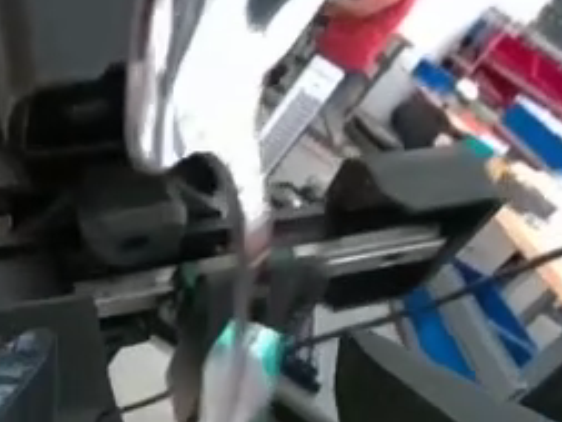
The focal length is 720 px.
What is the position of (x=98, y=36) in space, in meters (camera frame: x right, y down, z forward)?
(-0.032, -0.031, 0.125)

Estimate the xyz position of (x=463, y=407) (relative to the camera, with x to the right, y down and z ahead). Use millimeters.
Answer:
(19, 21, 82)

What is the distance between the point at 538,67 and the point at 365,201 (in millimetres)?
5018

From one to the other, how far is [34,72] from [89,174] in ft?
0.115

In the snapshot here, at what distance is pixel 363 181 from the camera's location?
7.13 inches

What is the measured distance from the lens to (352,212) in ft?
0.600

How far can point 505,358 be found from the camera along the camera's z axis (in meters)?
2.478

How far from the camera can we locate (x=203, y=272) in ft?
0.538

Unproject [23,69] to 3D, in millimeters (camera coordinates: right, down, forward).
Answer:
(-46, -25, 124)

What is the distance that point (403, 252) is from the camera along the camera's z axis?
0.627 feet

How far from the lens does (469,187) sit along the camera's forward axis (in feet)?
0.603

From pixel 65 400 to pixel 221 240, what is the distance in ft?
0.175

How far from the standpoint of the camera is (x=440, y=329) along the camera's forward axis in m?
2.654

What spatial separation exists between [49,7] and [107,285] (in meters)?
0.065

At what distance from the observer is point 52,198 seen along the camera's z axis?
15.6 centimetres

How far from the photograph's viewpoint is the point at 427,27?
4.893 meters
